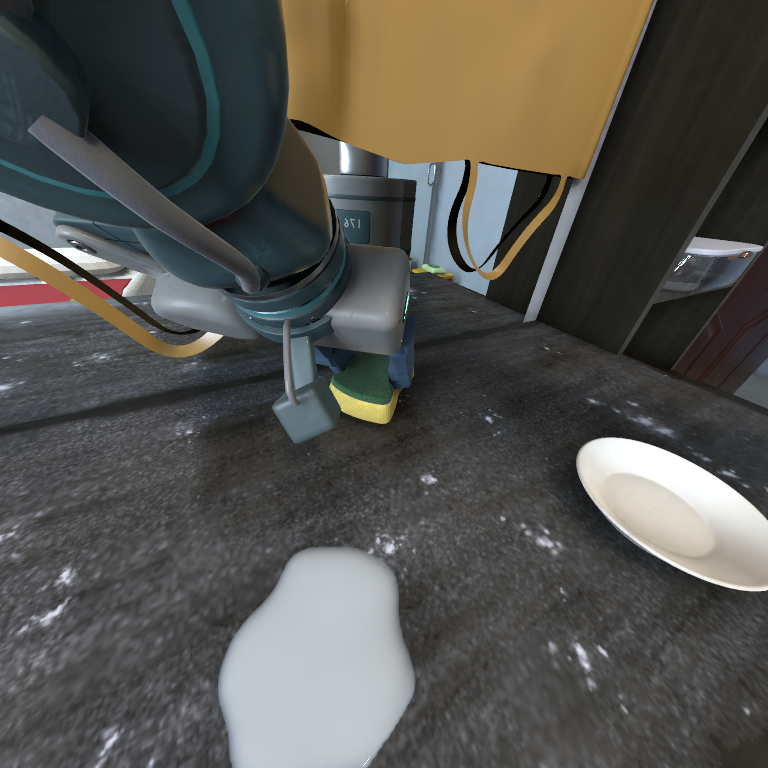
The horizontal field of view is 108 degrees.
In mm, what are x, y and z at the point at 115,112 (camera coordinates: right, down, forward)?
(-44, -44, 45)

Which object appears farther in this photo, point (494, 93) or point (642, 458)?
point (494, 93)

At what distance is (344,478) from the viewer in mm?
217

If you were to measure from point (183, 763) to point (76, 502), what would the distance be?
17.0 cm

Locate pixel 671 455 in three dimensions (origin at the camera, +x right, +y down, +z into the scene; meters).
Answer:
(0.228, 0.057, 0.221)

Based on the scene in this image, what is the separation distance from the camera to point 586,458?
0.217 meters

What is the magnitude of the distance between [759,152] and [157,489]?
89.4 cm

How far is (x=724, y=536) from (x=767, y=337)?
129.4 centimetres

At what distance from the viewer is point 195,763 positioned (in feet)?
0.355

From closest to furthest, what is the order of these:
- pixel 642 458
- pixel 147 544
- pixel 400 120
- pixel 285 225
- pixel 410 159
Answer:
pixel 285 225 → pixel 147 544 → pixel 642 458 → pixel 400 120 → pixel 410 159

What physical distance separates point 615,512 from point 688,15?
50.1 cm

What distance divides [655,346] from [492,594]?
2.322 ft

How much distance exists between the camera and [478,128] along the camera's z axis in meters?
0.279

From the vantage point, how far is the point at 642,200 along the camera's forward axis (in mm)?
349

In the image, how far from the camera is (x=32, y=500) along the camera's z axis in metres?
0.191

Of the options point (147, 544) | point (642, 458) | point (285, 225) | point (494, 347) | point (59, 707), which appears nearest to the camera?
point (285, 225)

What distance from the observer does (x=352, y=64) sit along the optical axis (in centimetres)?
21.6

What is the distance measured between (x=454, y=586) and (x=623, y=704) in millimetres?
81

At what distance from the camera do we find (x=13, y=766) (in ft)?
0.347

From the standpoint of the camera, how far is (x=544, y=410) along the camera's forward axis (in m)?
0.298

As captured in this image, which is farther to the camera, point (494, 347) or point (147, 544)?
point (494, 347)

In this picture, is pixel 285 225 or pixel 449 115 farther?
pixel 449 115

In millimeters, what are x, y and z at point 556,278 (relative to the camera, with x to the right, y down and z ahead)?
(287, -175, 463)
